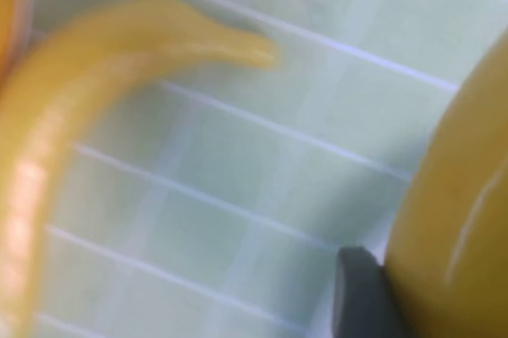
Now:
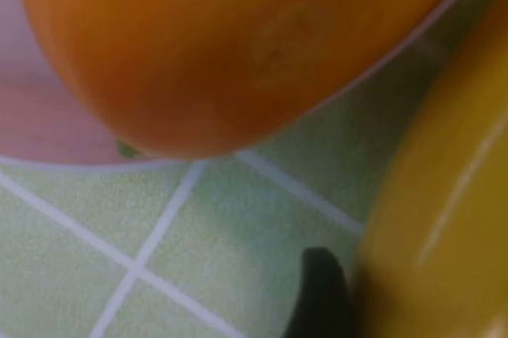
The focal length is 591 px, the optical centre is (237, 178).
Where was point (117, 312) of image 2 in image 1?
out of view
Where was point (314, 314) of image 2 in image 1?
on the gripper
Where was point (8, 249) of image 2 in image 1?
out of view
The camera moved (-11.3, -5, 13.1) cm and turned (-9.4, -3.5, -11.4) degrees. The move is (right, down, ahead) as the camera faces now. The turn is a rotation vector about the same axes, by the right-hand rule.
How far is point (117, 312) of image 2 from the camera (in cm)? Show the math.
In image 1: out of view, so can't triangulate
Depth by eye ≈ 14.9 cm
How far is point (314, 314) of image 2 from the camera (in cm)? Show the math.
In image 1: it moves with the camera, so can't triangulate
Depth by eye ≈ 9.2 cm
